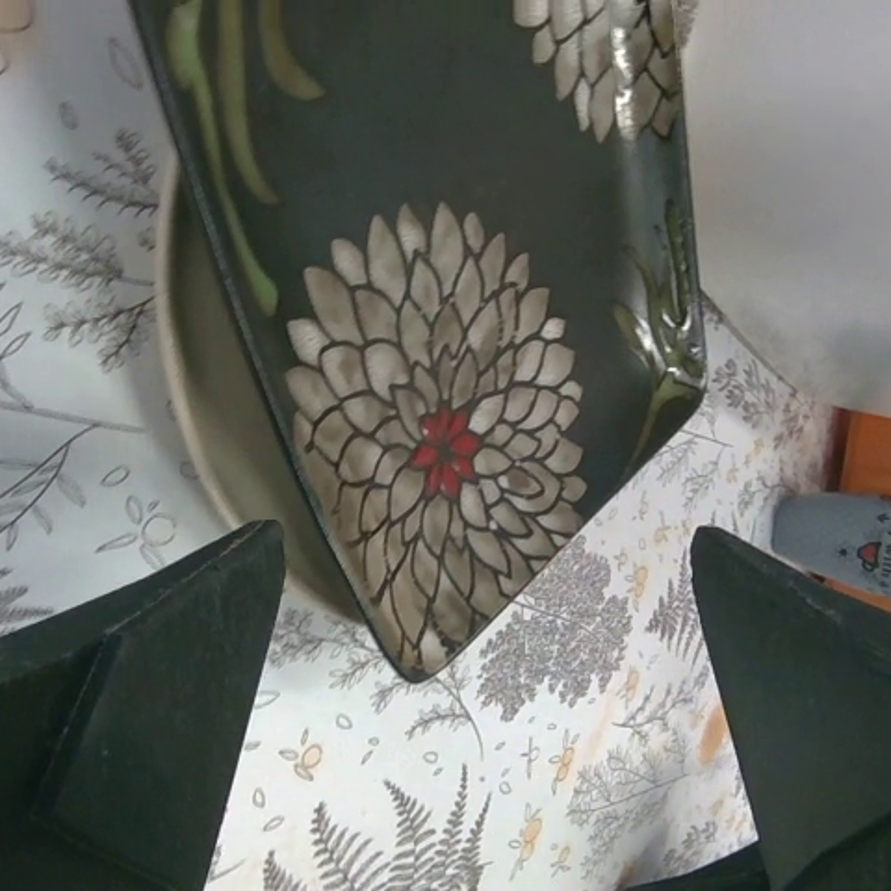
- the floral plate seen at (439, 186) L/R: left
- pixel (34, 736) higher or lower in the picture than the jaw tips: lower
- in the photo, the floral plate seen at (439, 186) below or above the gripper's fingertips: above
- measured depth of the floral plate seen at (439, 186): 20 centimeters
